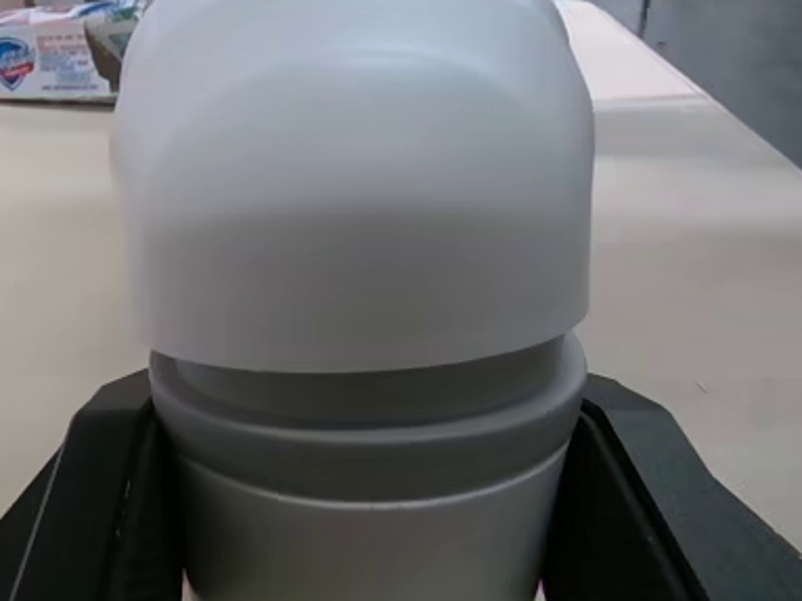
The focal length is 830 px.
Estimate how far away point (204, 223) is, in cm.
6.4
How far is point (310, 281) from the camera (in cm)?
6.3
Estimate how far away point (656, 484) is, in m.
0.07
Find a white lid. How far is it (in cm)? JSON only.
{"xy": [354, 139], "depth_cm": 6.2}
